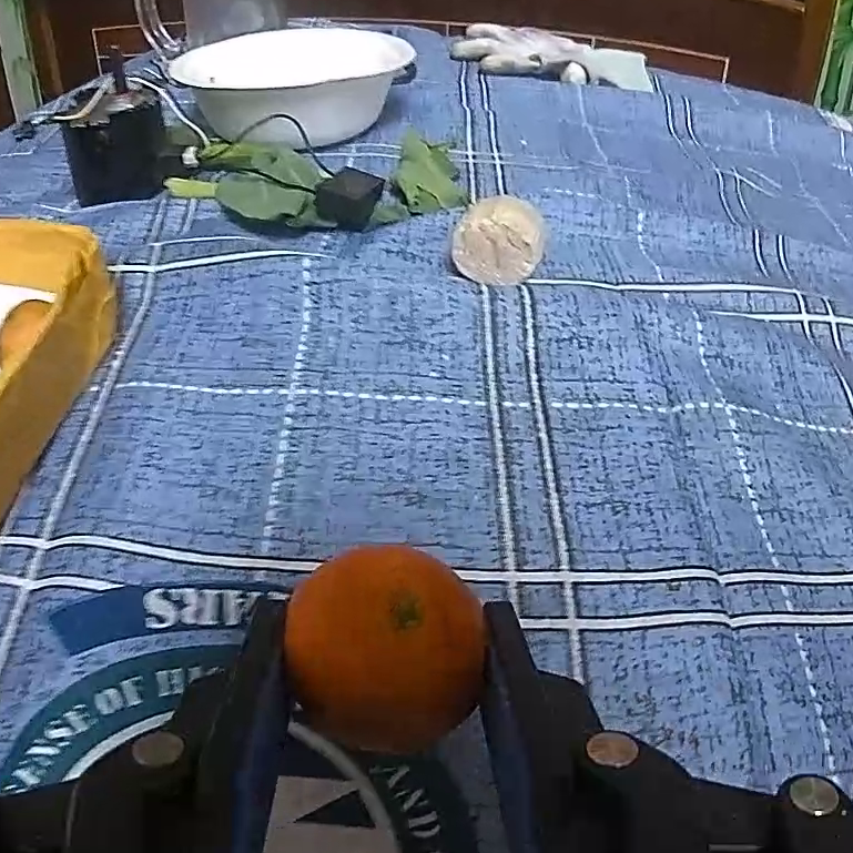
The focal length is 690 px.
[request] For my lab report, what is the width of the orange located at <382, 626>? Write numbers in words.
[reply] Thirty millimetres
[request] How far from the camera would you say the white bowl located at <283, 65> is? Write numbers in words.
[reply] Four hundred fourteen millimetres
[request] What's the distance to the orange located at <382, 626> from the camera position? Write numbers in words.
[reply] Ninety-six millimetres
[request] How far is the white bowl located at <283, 65> away from the orange located at <382, 626>? Write numbers in words.
[reply] Four hundred thirty-two millimetres
